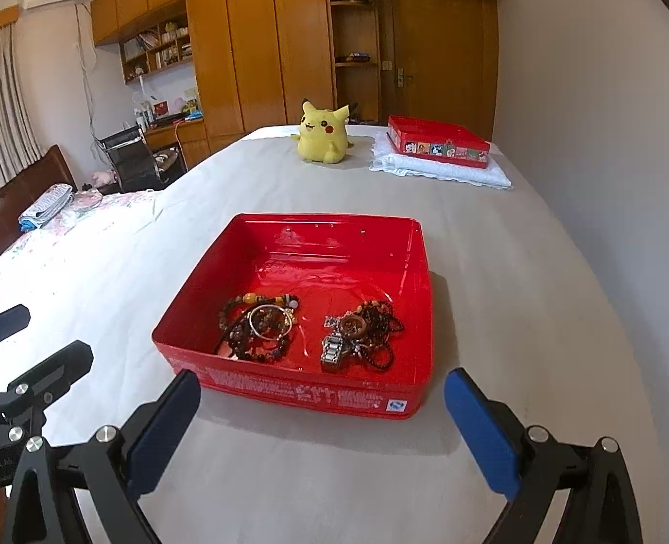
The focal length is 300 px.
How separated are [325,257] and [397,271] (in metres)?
0.099

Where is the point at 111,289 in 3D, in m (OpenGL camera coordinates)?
(-0.361, -0.023, -0.385)

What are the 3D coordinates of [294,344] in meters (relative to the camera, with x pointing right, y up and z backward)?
(-0.042, -0.076, -0.306)

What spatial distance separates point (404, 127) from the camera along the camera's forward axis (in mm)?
752

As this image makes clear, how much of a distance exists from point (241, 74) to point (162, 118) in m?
1.317

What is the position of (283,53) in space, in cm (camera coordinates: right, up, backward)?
(-33.4, 155.2, -166.9)

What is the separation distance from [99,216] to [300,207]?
5.481 feet

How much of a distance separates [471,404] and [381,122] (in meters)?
2.503

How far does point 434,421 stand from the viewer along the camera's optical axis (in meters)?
0.229

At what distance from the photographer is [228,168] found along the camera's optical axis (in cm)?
74.9

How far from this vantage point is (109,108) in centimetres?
203.6

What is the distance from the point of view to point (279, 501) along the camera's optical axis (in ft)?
0.588

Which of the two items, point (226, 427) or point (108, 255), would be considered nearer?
point (226, 427)

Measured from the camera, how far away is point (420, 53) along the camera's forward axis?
1942 mm

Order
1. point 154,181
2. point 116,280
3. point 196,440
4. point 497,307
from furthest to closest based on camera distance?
point 154,181, point 116,280, point 497,307, point 196,440

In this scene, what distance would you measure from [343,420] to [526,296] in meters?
0.292

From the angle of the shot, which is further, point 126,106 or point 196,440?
point 126,106

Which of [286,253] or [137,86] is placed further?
[137,86]

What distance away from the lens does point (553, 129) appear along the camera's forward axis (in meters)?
1.161

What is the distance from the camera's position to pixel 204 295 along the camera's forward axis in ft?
1.049

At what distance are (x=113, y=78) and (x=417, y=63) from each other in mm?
2988

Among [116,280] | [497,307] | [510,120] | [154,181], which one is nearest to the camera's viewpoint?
[497,307]

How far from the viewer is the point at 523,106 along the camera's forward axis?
59.32 inches
